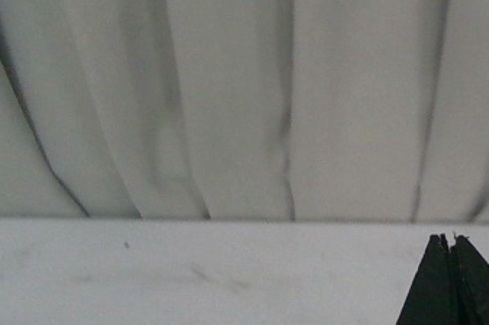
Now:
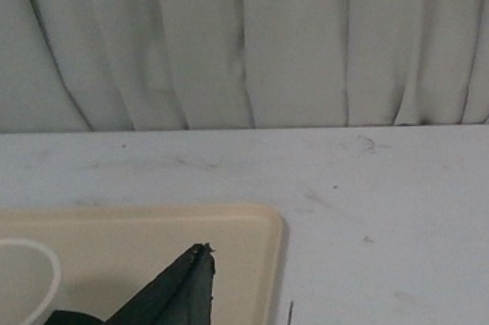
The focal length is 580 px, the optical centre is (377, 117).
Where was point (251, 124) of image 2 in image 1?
[291, 216]
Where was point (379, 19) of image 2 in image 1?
[479, 108]
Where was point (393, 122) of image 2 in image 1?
[473, 219]
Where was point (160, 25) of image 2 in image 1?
[177, 102]
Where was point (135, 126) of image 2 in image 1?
[141, 214]
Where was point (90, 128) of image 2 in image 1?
[84, 213]
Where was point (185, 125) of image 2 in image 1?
[205, 215]
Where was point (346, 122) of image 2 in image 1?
[412, 217]
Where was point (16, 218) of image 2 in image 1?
out of view
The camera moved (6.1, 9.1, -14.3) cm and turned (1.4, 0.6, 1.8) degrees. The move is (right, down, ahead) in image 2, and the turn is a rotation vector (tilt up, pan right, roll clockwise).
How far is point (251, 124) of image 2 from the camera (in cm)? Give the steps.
Same point in image 1: (291, 216)
Lens distortion: small
Without the rotation = (291, 216) rotated by (-1.4, -0.6, -1.8) degrees = (288, 234)
Shift in y = 234 - 124 = 110 px
Pixels from centre = 234 - 117 = 117 px
Depth = (focal length × move down - pixels from centre × move ahead) / shift = (580 × 9.1 - 117 × (-14.3)) / 110 = (5278 - (-1673.1)) / 110 = 6951.1 / 110 = 63.2 cm
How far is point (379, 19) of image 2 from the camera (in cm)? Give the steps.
Same point in image 1: (479, 108)
Lens distortion: small
Without the rotation = (479, 108) rotated by (-1.4, -0.6, -1.8) degrees = (473, 119)
Shift in y = 119 - 19 = 100 px
Pixels from centre = 119 - 117 = 2 px
Depth = (focal length × move down - pixels from centre × move ahead) / shift = (580 × 9.1 - 2 × (-14.3)) / 100 = (5278 - (-28.6)) / 100 = 5306.6 / 100 = 53.1 cm
